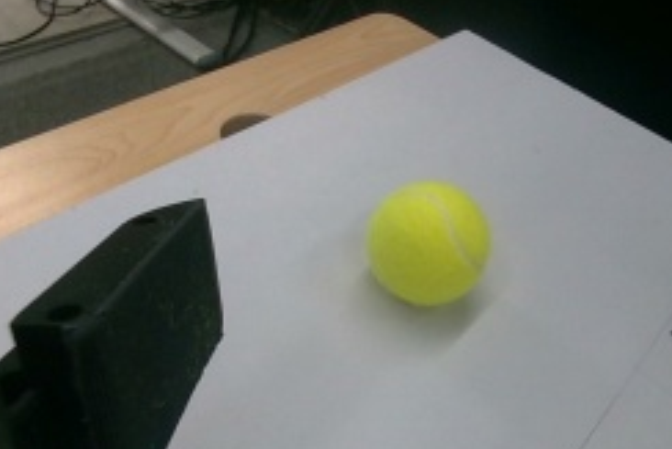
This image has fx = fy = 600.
Width-wise, the tennis ball comes in at 6.3 cm.
The tennis ball is at a depth of 29.8 cm.
